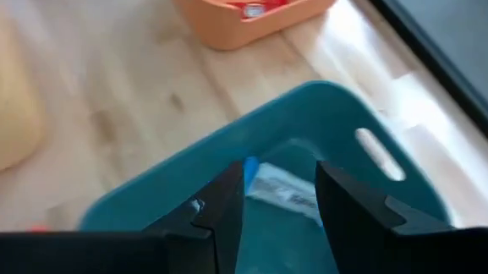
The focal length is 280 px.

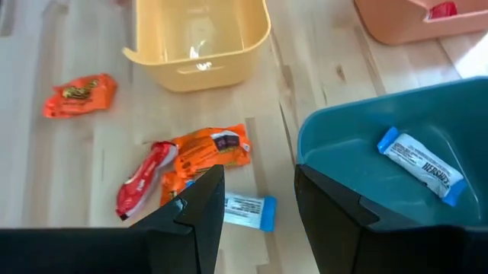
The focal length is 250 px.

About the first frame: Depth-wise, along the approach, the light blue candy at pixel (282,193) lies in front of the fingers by 9.5 centimetres.
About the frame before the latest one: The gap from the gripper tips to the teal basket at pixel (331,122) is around 12.6 centimetres.
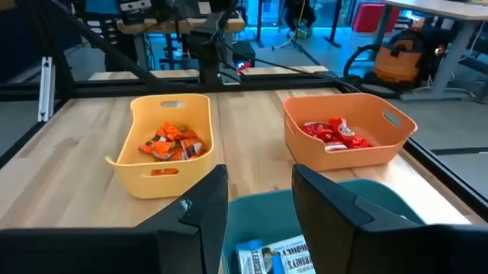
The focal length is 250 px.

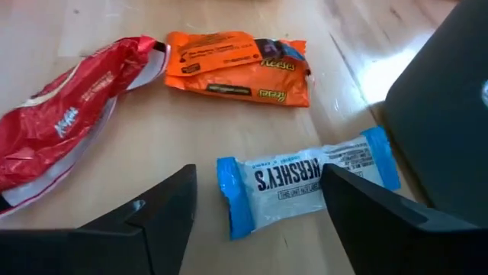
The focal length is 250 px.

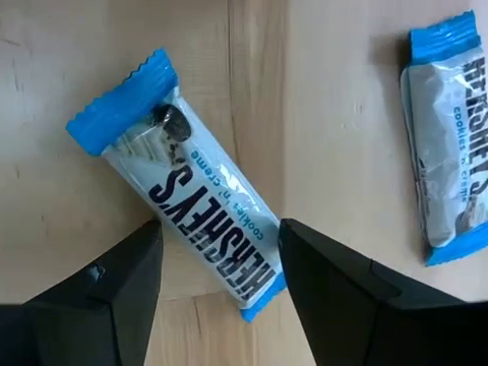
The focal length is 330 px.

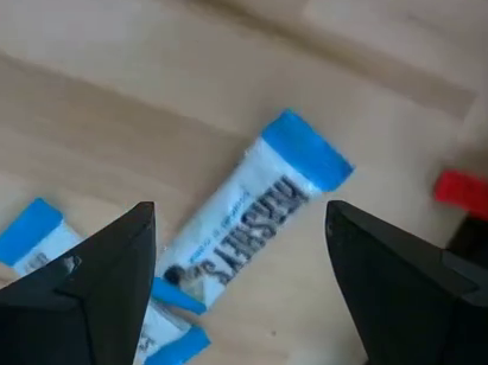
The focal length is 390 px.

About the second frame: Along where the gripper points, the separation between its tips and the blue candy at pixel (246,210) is 10.5 centimetres.
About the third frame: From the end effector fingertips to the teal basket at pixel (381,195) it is 23.8 centimetres.
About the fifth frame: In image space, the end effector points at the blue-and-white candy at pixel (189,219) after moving up.
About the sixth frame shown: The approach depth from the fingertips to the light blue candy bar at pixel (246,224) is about 2.8 centimetres.
